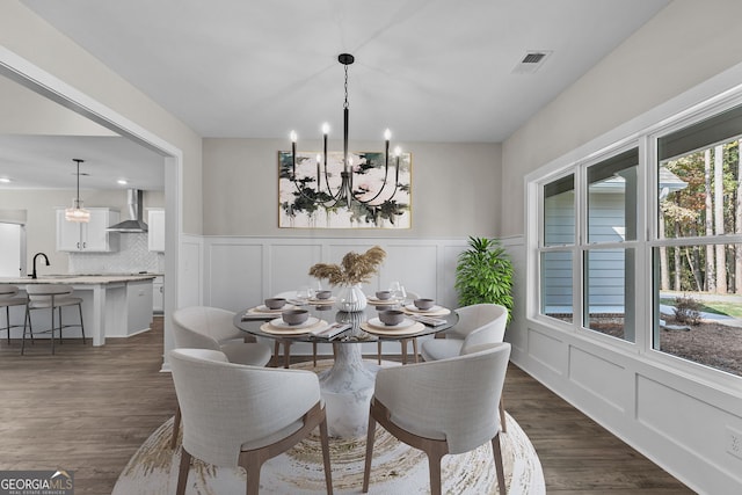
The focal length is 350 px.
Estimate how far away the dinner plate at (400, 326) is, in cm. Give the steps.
Edges: (366, 322), (414, 323)
Real size ≈ 26.8 cm
Size in pixels = √((414 - 366)² + (323 - 322)²) = 48 px
Distance from the camera = focal length · real size / size in pixels = 350 · 26.8 / 48 = 195.4 cm
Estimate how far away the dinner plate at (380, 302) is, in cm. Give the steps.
Edges: (367, 300), (399, 304)
Real size ≈ 25.1 cm
Size in pixels = √((399 - 367)² + (304 - 300)²) = 32 px
Distance from the camera = focal length · real size / size in pixels = 350 · 25.1 / 32 = 274.5 cm
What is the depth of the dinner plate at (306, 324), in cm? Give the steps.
Edges: (268, 323), (318, 322)
Real size ≈ 27.9 cm
Size in pixels = √((318 - 268)² + (323 - 322)²) = 50 px
Distance from the camera = focal length · real size / size in pixels = 350 · 27.9 / 50 = 195.3 cm
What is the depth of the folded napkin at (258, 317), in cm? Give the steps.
Edges: (242, 316), (279, 316)
Real size ≈ 23.9 cm
Size in pixels = 279 - 242 = 37 px
Distance from the camera = focal length · real size / size in pixels = 350 · 23.9 / 37 = 226.1 cm
